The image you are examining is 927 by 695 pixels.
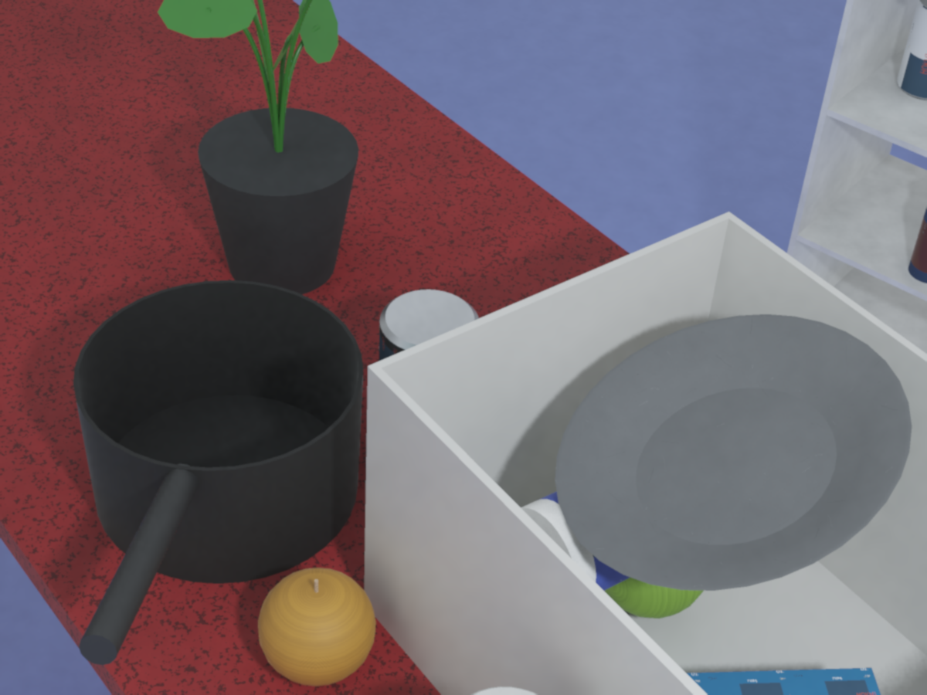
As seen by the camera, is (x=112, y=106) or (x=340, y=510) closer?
(x=340, y=510)

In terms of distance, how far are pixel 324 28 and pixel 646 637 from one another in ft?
2.153

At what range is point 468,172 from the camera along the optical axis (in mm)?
1480

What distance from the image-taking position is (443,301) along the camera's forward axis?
1.153m

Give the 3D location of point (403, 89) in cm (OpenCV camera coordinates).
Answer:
(-6.2, -26.6, 158.9)

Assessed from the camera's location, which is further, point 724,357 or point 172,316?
point 172,316

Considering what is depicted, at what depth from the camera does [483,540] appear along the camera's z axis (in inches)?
34.80

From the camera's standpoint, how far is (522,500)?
1109mm

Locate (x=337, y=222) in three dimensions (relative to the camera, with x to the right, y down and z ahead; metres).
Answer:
(-0.106, -0.105, 1.291)

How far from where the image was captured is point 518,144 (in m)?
3.134

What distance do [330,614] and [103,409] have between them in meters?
0.270

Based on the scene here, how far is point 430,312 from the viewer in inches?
44.98

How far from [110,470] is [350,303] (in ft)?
1.109

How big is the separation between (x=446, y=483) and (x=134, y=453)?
234 millimetres

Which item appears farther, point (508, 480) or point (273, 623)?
point (508, 480)

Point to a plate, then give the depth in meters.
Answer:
(733, 452), 0.942 meters

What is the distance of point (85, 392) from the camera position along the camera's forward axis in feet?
3.573

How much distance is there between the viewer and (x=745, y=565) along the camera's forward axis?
867mm
